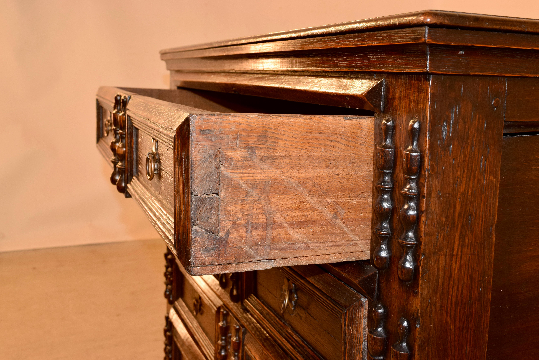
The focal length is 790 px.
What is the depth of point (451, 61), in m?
0.977
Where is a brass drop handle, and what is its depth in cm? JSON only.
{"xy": [152, 161], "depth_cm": 114.9}
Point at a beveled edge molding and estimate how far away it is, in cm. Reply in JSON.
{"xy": [290, 88], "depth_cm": 121.0}
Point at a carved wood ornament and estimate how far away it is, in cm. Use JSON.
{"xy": [410, 203], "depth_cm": 100.7}
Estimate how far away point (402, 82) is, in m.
1.007
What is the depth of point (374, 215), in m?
1.054
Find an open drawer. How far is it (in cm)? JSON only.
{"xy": [241, 177], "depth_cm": 96.7}
